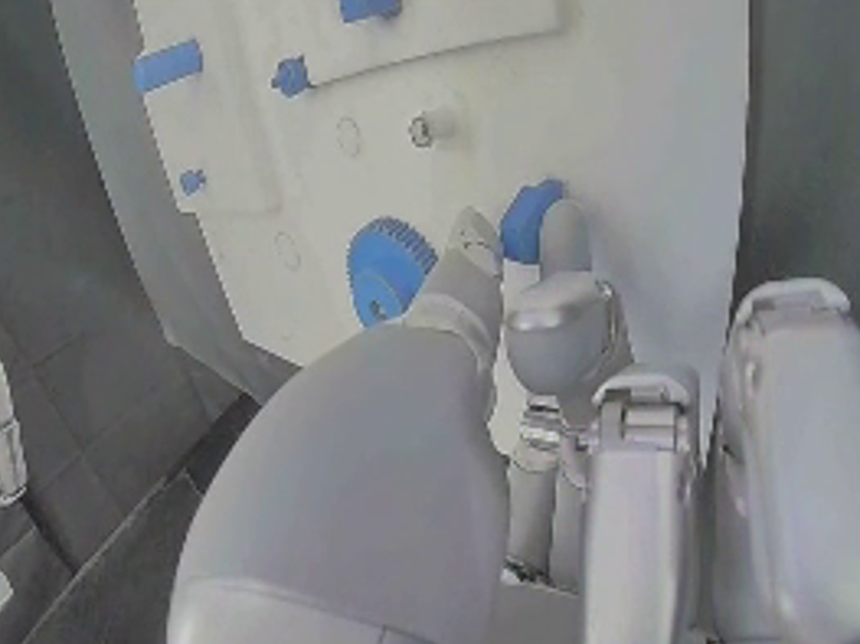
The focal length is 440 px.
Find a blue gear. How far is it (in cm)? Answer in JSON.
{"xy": [390, 263], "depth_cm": 19.6}
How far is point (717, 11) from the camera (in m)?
0.10
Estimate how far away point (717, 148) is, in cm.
11.5
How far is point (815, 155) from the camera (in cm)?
10.4
